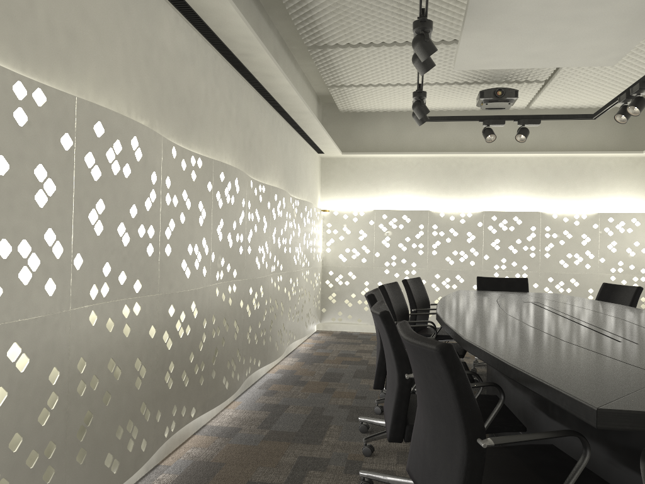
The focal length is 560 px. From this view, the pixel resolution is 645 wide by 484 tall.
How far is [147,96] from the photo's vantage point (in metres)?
2.28

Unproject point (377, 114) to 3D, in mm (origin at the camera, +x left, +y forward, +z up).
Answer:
(-638, 6467, 1477)

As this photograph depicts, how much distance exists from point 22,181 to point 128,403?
952 millimetres

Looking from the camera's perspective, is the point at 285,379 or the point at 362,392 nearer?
the point at 362,392

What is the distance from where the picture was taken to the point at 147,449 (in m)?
2.20

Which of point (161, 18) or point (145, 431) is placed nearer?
point (145, 431)

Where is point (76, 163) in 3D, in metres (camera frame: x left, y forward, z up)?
(0.75, 1.71, 0.24)

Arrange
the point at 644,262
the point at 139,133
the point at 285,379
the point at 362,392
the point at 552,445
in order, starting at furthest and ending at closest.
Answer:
the point at 644,262 > the point at 285,379 > the point at 362,392 > the point at 139,133 > the point at 552,445

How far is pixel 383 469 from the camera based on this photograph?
2440 mm

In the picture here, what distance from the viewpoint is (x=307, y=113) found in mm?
4411

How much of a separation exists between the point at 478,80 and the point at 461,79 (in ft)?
0.53

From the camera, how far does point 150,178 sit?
7.19 ft

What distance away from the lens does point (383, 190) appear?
21.1 ft

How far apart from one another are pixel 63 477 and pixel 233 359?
1.59 m

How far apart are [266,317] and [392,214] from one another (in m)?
2.70

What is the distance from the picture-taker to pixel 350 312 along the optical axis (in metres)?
6.36

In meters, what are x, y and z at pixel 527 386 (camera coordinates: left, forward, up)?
(-0.52, 1.43, -0.37)

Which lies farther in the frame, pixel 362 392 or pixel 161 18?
pixel 362 392

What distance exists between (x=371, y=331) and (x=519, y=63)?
3701 millimetres

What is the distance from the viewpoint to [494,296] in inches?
152

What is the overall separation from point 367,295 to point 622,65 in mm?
3372

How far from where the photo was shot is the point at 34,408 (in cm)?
154

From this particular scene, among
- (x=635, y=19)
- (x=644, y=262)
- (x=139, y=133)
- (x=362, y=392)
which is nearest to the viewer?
(x=139, y=133)
